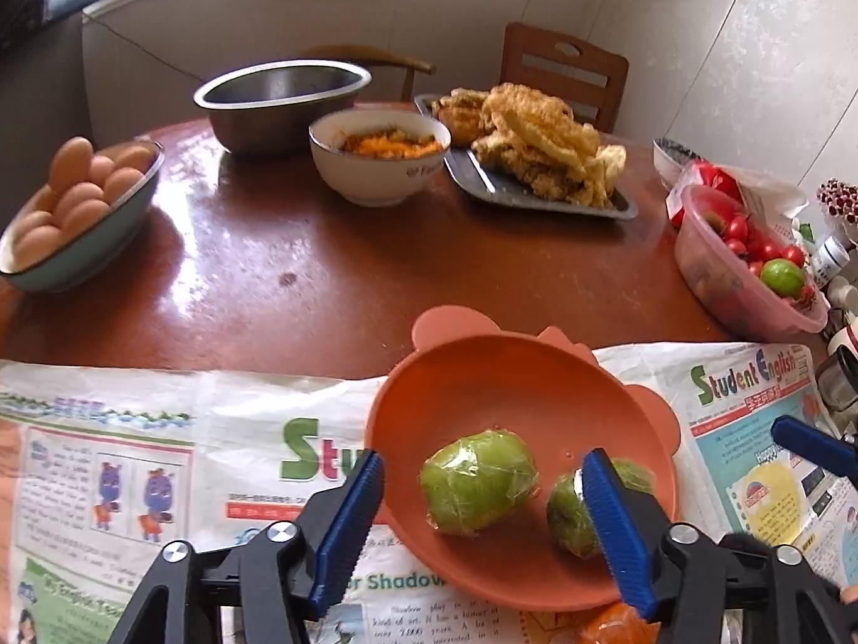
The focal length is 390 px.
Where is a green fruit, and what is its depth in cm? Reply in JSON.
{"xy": [479, 477], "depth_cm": 14.2}
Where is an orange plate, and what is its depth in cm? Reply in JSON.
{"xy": [469, 377], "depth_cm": 20.3}
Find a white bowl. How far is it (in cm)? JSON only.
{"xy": [368, 181], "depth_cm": 24.9}
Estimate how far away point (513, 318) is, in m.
0.256
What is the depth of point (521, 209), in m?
0.339
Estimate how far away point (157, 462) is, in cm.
13.7
